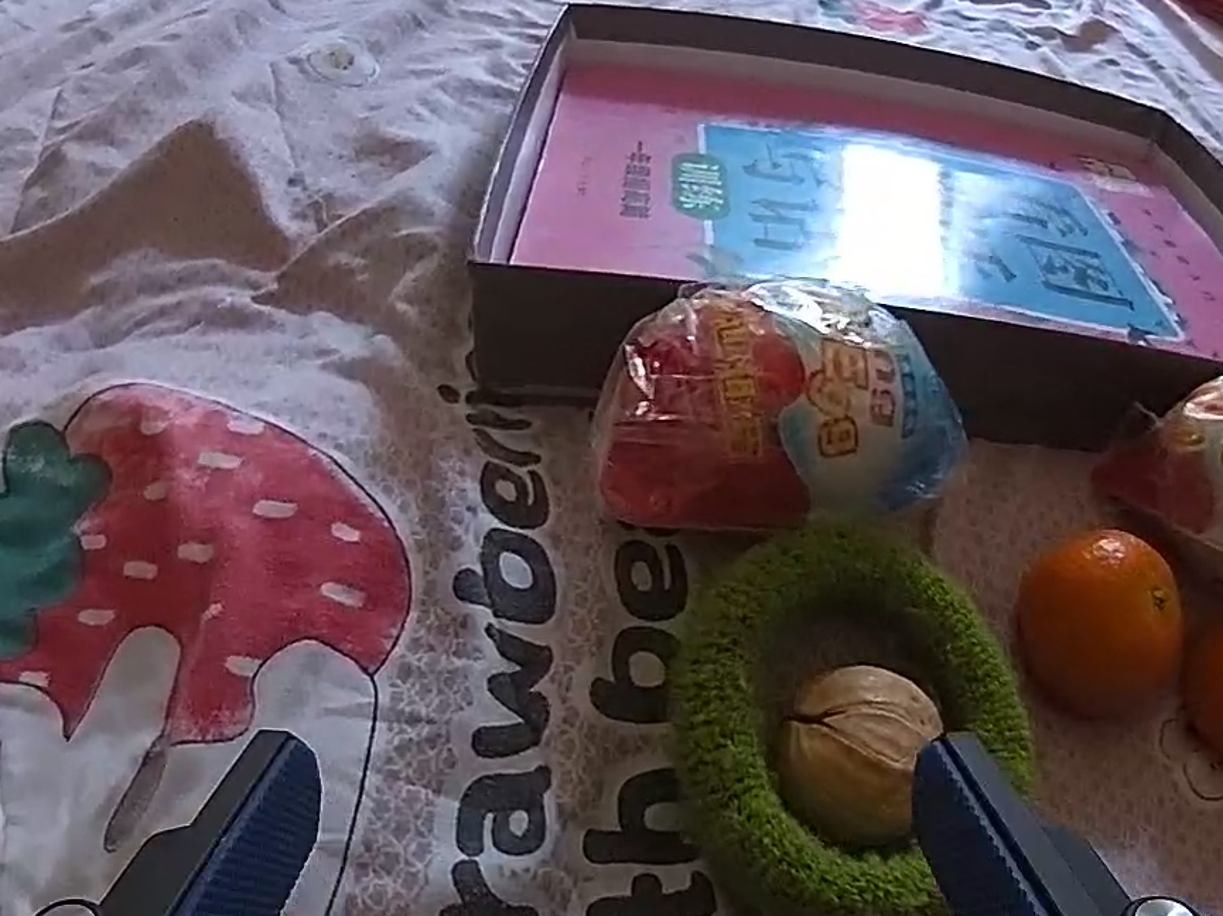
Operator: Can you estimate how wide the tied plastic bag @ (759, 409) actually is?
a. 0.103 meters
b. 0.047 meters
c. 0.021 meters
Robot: b. 0.047 meters
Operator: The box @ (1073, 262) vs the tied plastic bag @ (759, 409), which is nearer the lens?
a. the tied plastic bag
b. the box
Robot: a. the tied plastic bag
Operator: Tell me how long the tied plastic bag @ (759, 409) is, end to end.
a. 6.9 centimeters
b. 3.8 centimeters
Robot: a. 6.9 centimeters
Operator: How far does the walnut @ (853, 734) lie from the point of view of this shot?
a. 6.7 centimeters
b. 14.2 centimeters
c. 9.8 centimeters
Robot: b. 14.2 centimeters
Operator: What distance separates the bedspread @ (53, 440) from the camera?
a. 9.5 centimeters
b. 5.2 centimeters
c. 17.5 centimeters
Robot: c. 17.5 centimeters
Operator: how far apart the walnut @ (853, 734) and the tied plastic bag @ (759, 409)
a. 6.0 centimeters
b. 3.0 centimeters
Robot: a. 6.0 centimeters
